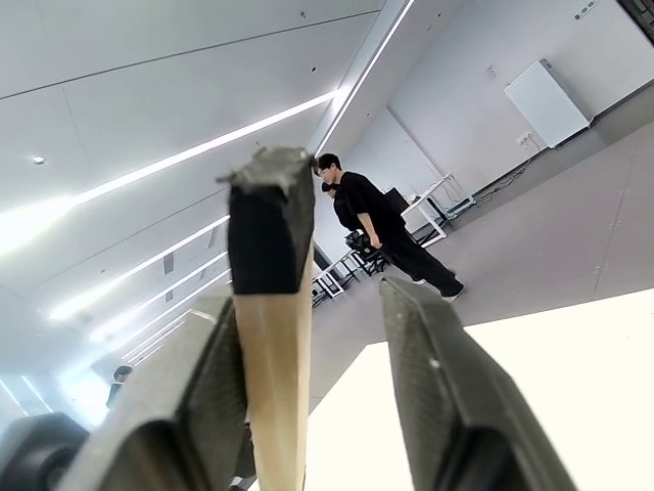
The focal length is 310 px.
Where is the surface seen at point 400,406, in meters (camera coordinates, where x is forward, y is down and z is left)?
(0.085, 0.039, -0.020)

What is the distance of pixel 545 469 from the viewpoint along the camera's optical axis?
0.044m

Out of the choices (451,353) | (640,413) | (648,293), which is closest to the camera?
(451,353)

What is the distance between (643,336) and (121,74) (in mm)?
2649

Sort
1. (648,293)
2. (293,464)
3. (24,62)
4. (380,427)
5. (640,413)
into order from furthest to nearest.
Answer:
1. (24,62)
2. (380,427)
3. (648,293)
4. (640,413)
5. (293,464)

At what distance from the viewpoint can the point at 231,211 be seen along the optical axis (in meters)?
0.062

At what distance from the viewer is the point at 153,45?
76.87 inches

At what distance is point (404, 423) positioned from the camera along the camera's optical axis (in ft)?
0.268

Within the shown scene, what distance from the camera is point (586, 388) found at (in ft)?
0.995

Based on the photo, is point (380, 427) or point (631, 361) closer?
point (631, 361)

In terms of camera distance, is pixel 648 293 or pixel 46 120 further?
pixel 46 120

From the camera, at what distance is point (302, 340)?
0.248 feet

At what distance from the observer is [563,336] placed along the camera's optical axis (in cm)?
38.2

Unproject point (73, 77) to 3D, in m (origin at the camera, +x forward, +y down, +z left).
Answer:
(1.785, -1.082, 1.470)

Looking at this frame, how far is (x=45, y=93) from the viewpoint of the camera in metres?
1.756

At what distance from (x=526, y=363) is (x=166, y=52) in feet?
8.512

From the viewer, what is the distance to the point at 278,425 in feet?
0.264

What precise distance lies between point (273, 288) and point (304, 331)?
0.015 metres

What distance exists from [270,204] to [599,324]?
0.452 meters

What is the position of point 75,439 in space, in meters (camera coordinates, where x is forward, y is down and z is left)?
(0.183, 0.105, 0.149)

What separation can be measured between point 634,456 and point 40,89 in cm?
263.1

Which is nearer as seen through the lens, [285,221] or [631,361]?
[285,221]

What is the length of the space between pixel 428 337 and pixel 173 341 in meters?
0.053
